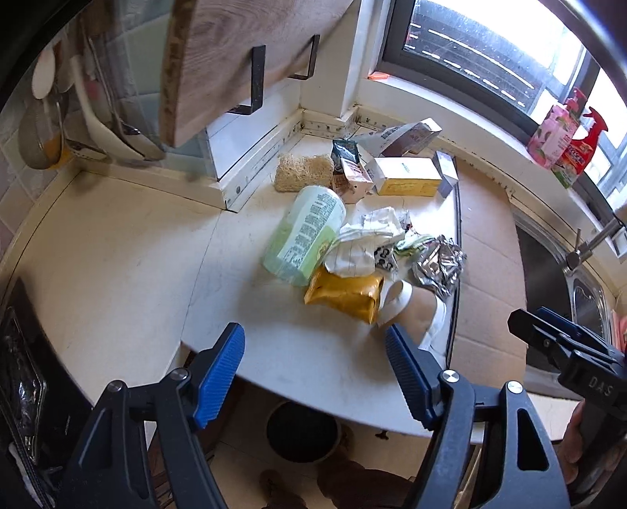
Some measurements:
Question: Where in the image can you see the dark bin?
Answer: (301, 430)

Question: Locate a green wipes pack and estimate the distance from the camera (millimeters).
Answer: (306, 234), 246 mm

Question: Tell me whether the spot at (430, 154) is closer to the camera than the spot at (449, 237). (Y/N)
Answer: N

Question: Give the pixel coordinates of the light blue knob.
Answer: Not in this picture

